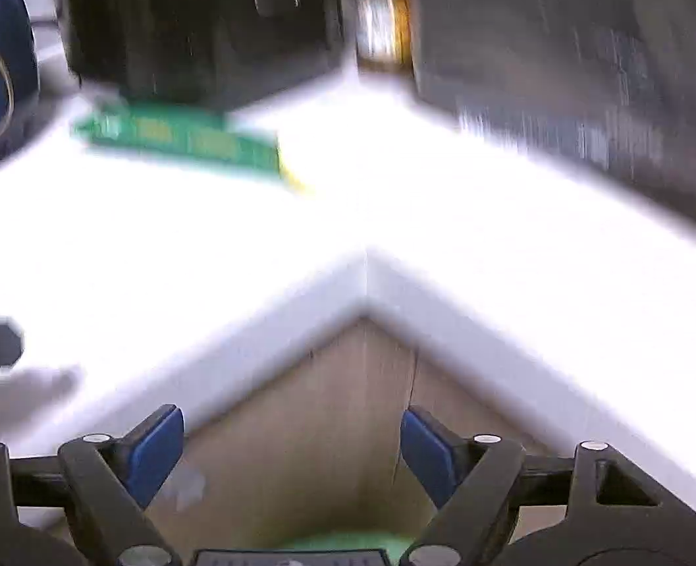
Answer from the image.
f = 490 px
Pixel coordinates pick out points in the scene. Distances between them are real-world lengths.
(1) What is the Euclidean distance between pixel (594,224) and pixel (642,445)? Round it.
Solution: About 14 cm
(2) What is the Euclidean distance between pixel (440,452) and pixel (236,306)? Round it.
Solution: About 14 cm
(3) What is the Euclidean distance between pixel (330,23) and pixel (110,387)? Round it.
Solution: About 41 cm
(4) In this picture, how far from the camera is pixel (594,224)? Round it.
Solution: About 27 cm
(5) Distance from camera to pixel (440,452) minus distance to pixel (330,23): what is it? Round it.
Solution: About -34 cm
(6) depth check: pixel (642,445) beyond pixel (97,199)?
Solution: No
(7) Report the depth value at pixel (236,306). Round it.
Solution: About 22 cm
